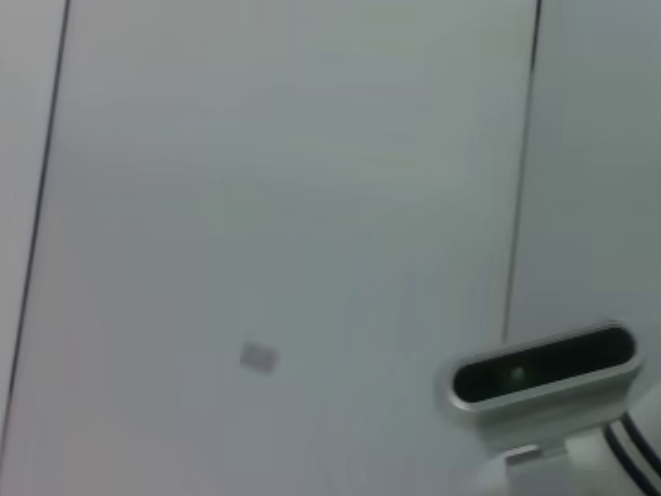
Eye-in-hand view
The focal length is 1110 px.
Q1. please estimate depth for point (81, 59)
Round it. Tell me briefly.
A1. Close to 84 cm.

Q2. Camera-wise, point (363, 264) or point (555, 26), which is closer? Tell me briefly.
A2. Going with point (363, 264).

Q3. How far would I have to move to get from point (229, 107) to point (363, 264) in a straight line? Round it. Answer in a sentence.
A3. That's roughly 16 cm.

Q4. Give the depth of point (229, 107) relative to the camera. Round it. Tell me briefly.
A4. Estimated at 84 cm.

